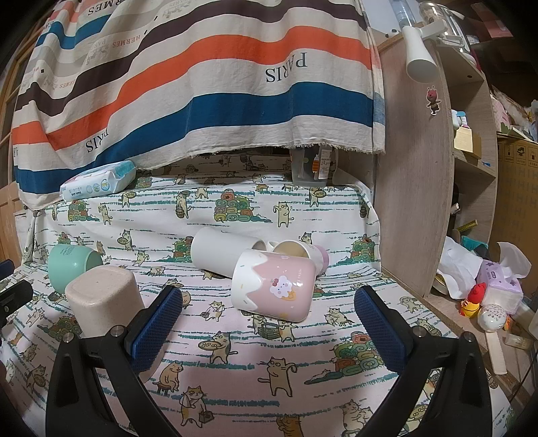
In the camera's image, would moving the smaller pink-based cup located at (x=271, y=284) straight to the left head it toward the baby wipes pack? yes
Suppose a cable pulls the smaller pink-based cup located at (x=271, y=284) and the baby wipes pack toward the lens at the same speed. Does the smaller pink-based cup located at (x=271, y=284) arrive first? yes
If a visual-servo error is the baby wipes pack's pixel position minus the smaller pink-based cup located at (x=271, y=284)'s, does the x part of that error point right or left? left
